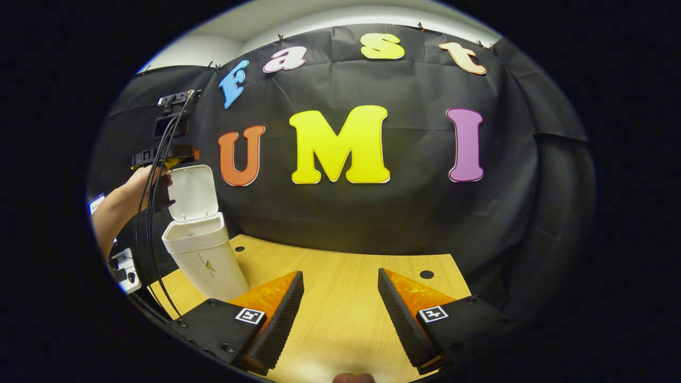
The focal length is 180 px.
Can you tell me whether the bin near <205, 256> or the surface at <334, 233> is closer to the camera? -> The bin near <205, 256>.
Which is closer to where the photo was taken from, the surface at <260, 206> or the surface at <445, 160>? -> The surface at <445, 160>.
From the camera, how far is the surface at <265, 226>? [inches] -> About 29.1 inches.
What distance is the surface at <381, 194> from the camera at? [inches] -> About 22.3 inches.
From the camera's point of view, which is nearer: the surface at <243, 220> or the surface at <369, 196>? -> The surface at <369, 196>.
need distance the bin near <205, 256> to the surface at <369, 196>
[inches] -> About 21.9 inches.
Give me the direct distance from the surface at <381, 194> to the surface at <334, 233>. [inches] -> About 10.4 inches.
